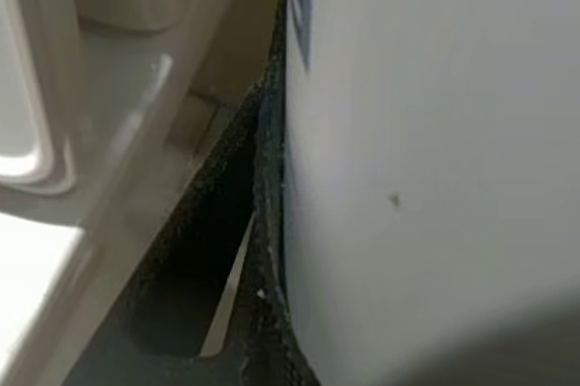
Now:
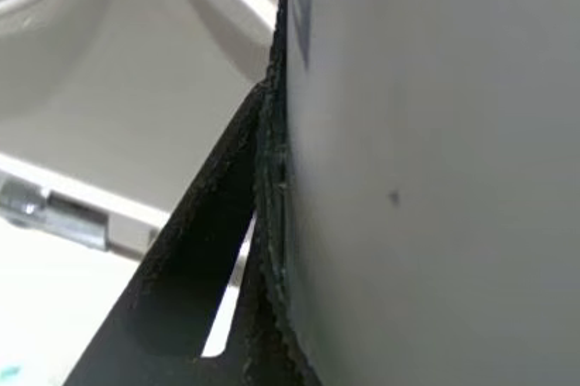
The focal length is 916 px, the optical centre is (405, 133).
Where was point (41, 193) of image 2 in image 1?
out of view
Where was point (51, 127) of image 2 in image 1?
out of view
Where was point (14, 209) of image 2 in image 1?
out of view
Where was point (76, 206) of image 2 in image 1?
out of view
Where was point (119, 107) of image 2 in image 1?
out of view
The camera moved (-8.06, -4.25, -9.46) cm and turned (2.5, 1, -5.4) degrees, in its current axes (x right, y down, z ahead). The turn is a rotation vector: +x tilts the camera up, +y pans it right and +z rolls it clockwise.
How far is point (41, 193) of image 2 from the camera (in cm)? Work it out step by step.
Same point in image 1: out of view, so can't triangulate
Depth by eye ≈ 43.4 cm
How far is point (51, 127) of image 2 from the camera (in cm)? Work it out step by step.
Same point in image 1: out of view, so can't triangulate
Depth by eye ≈ 39.9 cm
